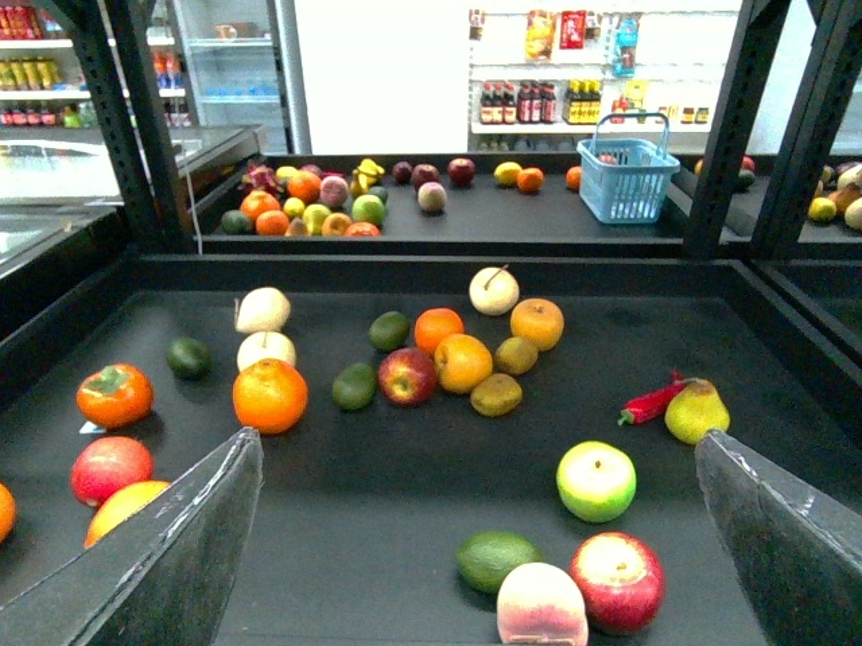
Prompt: Check whether the green apple measures more than 8 inches from side to side.
Response: Nope

Prompt: what is distance of the pear to the camera
In inches, please. No need to be exact. Don't use digits.
Response: Twenty-six inches

Prompt: Which has more distance from the camera: the red chilli or the green apple?
Response: The red chilli

Prompt: Straight-line distance, the green apple at (595, 481) to the red chilli at (652, 399)? In inches, please. No need to be exact. Don't use digits.
Response: Nine inches

